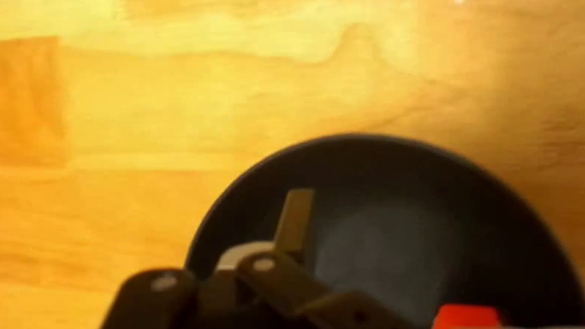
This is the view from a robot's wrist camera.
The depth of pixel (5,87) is 35.7 centimetres.
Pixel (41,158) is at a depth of 35.2 centimetres.
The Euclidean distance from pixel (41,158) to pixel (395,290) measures 22.7 centimetres.
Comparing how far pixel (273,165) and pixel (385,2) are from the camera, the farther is pixel (385,2).
